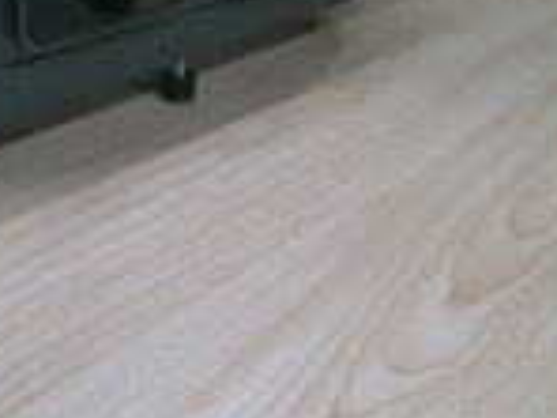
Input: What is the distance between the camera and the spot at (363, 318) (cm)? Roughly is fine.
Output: Its depth is about 25 centimetres.
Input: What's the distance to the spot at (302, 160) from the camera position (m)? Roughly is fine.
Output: The depth is 0.32 metres.
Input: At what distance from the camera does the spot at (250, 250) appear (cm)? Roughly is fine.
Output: Somewhere near 26 centimetres.
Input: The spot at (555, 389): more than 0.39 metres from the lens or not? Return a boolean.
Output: False
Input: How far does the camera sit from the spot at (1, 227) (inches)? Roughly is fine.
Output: 10 inches from the camera.
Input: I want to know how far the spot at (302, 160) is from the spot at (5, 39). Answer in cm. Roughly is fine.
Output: approx 13 centimetres
